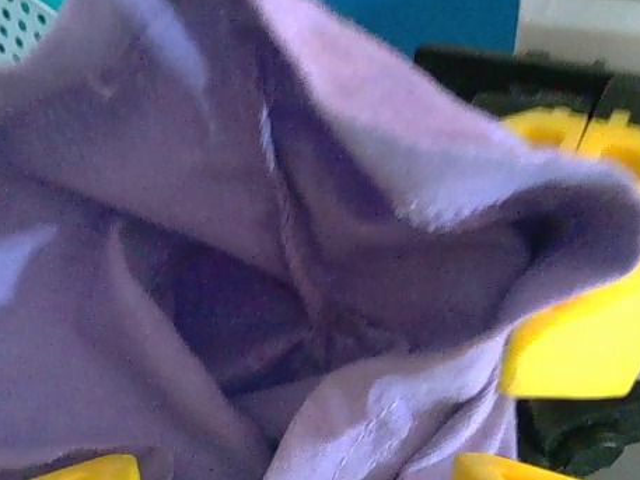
Please tell me whether the spot at pixel (489, 87) or the spot at pixel (502, 461) is farther from the camera.
the spot at pixel (489, 87)
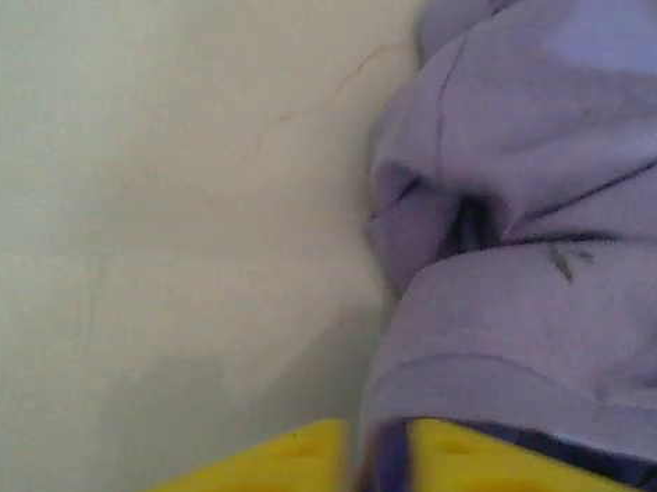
Please tell me whether the spot at pixel (270, 325) or the spot at pixel (375, 100) is farther from the camera.
the spot at pixel (375, 100)
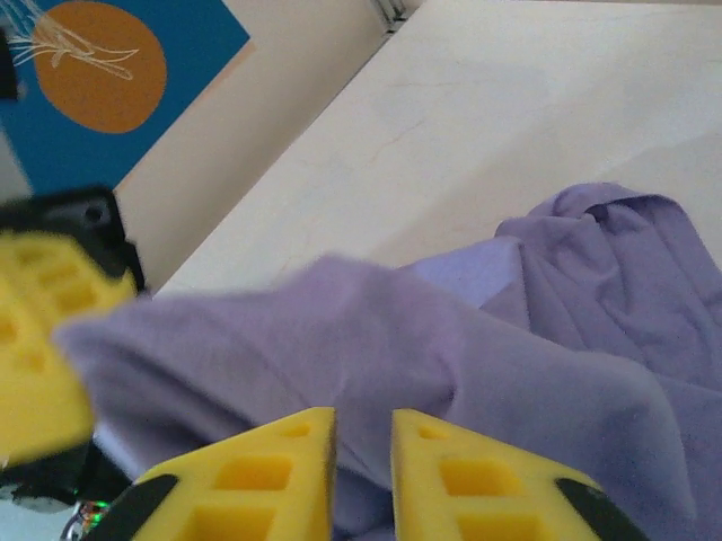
Please tell me whether the spot at pixel (23, 347) or the spot at pixel (505, 121) is farther from the camera.
the spot at pixel (505, 121)
